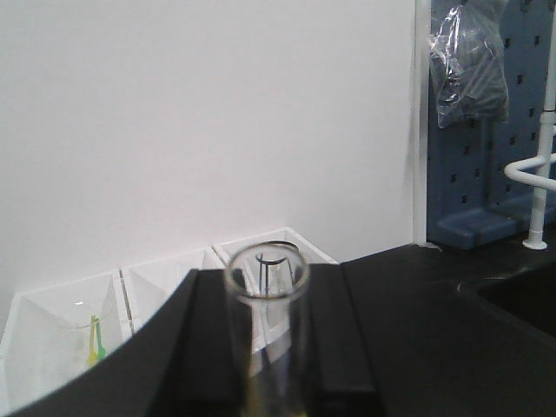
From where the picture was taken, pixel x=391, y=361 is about 3 inches away.
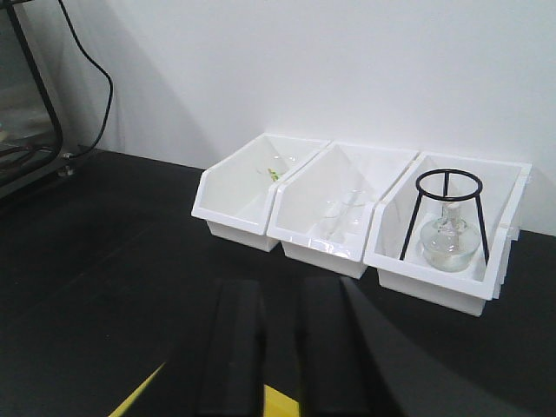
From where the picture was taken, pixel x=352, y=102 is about 29 inches away.
